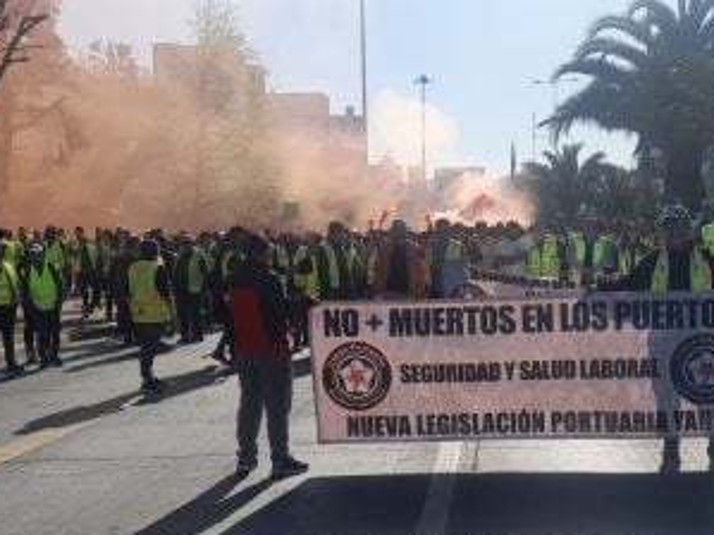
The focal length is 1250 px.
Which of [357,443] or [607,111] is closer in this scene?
[357,443]

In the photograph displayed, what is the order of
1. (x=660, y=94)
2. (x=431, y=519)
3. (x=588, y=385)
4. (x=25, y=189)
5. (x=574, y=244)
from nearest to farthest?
(x=431, y=519) < (x=588, y=385) < (x=574, y=244) < (x=660, y=94) < (x=25, y=189)

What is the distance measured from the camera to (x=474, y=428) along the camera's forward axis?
8266 mm

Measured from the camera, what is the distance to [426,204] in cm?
7690

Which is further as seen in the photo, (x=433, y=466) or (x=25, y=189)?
(x=25, y=189)

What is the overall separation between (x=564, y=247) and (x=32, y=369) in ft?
34.8

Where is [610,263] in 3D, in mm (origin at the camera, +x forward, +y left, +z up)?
(22900, -4694, 71)

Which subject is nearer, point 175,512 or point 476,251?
point 175,512

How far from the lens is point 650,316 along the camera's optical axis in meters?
8.02

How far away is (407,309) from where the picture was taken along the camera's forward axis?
833 cm

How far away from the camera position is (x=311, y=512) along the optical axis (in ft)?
23.6

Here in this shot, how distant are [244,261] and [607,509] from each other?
3186mm

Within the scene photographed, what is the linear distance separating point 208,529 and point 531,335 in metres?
2.57

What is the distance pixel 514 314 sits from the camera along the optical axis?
26.9 feet

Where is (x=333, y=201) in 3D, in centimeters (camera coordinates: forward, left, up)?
(6190, 113, 320)

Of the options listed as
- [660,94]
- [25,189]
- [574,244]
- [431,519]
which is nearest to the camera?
[431,519]

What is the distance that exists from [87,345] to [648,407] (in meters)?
13.7

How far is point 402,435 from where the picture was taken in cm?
838

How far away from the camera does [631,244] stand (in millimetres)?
22748

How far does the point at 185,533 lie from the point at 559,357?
280 cm

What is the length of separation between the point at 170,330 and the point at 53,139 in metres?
34.6

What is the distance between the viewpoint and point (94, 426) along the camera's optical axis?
36.4 ft

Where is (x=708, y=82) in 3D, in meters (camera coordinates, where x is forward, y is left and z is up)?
(19.59, -5.56, 2.94)
